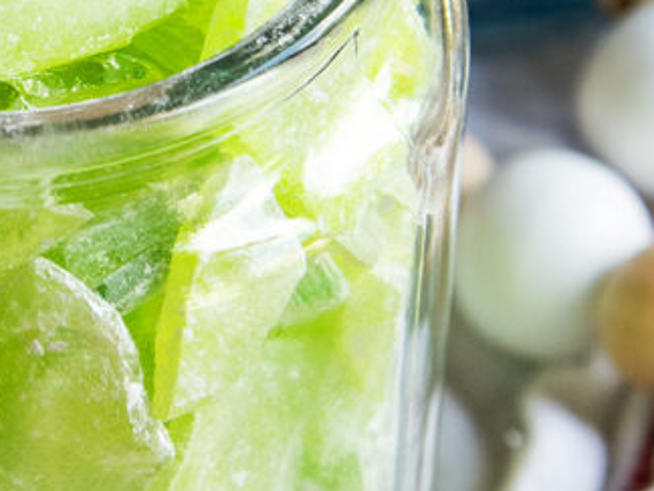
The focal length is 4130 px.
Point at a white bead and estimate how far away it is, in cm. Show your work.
Position in the image: (543, 251)
Edges: (495, 344), (592, 158)
Apparent size = √((592 - 495)² + (344 - 158)²) = 210 px
Physical size ≈ 2.1 cm
Depth = focal length × physical size / apparent size = 4130 × 2.1 / 210 = 41.3 cm
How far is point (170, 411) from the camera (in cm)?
32.6
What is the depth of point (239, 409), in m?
0.333
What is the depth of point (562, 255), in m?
0.423
